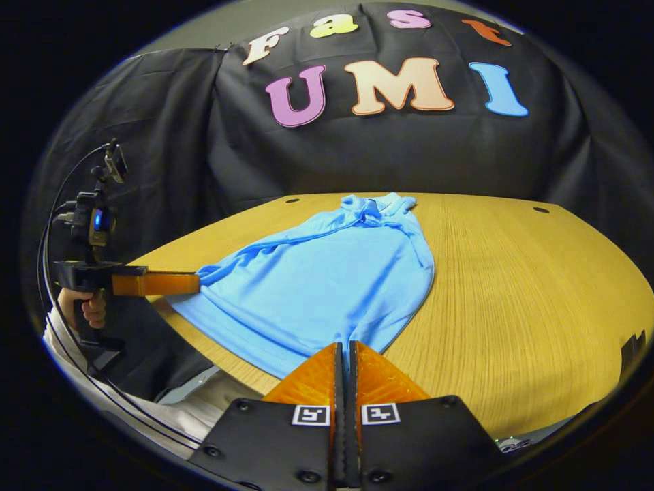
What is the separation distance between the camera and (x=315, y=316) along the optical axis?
19.2cm

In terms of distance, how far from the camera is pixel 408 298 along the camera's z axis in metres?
0.192

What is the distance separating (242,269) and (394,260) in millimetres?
209

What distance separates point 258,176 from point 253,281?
0.825m

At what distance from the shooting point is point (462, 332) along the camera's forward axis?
0.137 metres

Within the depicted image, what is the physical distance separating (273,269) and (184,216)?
2.644ft

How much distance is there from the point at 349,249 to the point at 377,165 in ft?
1.781

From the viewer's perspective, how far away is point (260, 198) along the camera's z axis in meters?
0.969

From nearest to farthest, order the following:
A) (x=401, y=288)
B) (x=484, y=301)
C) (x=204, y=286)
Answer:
(x=484, y=301)
(x=401, y=288)
(x=204, y=286)

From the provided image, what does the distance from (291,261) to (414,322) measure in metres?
0.193

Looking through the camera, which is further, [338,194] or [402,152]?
[338,194]

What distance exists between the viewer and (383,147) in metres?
0.678

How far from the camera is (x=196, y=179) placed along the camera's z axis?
84.5cm

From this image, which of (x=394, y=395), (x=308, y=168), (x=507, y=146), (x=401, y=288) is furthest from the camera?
(x=308, y=168)

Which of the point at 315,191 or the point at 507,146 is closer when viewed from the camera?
the point at 507,146

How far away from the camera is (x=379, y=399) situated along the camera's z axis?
70mm

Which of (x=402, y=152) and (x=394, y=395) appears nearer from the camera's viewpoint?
(x=394, y=395)

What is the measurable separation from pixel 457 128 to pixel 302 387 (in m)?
0.815

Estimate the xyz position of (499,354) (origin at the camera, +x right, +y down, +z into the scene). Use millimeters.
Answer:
(125, 92, 102)

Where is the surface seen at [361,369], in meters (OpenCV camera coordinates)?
(0.017, 0.077, 0.100)

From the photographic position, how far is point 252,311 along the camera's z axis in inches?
8.10

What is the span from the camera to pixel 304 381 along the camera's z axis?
90 mm

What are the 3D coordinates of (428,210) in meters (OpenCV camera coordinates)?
(0.242, -0.098, 0.478)
